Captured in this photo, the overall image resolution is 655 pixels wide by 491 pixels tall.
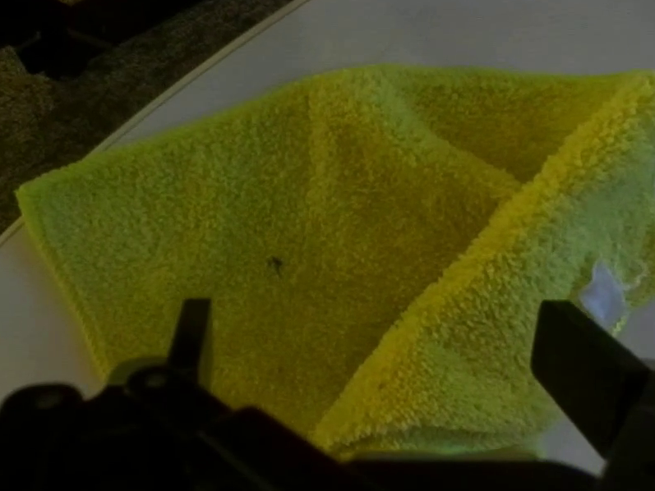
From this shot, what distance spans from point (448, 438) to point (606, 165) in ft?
0.322

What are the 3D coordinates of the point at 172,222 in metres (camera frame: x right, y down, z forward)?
(-0.056, -0.008, 0.213)

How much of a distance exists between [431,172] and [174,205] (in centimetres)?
9.1

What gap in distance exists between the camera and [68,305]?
219 millimetres

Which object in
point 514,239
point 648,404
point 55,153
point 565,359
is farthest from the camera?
point 55,153

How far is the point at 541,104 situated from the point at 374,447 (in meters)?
0.126

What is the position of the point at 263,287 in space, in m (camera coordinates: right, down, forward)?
(-0.024, 0.016, 0.222)

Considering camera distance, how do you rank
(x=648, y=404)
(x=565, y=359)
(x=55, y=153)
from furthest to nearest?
(x=55, y=153), (x=565, y=359), (x=648, y=404)

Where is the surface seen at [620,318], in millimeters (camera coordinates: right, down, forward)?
(105, 26, 232)

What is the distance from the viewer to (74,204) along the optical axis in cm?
20.7

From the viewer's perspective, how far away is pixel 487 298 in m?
0.188

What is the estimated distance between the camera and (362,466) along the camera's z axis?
9.6 centimetres

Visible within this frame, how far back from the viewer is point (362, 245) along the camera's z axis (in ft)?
0.719

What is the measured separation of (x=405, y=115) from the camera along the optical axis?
0.207 metres

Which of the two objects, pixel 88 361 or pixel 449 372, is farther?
pixel 88 361

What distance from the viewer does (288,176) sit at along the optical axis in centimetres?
21.2

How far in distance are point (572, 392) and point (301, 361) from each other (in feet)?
0.345

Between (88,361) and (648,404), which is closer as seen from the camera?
(648,404)

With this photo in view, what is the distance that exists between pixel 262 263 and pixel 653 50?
14.9cm

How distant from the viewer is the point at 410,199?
0.216m

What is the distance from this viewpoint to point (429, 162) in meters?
0.212

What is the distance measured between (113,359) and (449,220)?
0.443 feet

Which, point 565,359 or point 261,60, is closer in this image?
point 565,359
